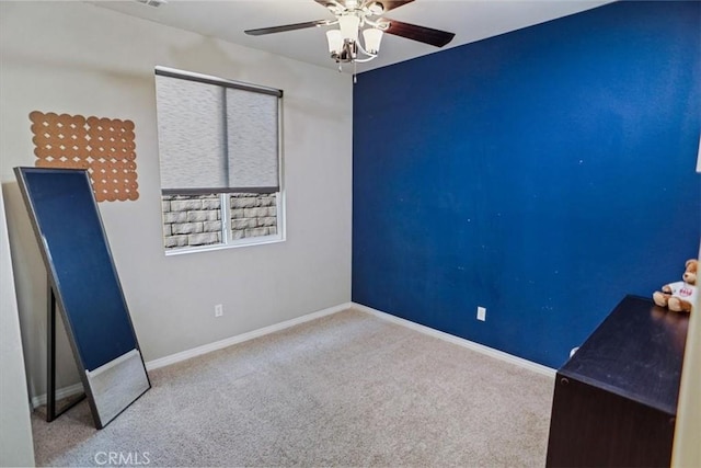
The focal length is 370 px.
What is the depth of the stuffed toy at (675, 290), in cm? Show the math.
Opposite edges: (688, 259), (688, 313)
Actual size ≈ 28.8 cm
Size in the image = 313 − 259 = 54 px
Distance from the camera = focal length × actual size / size in the image = 370 × 28.8 / 54 = 197.3 cm
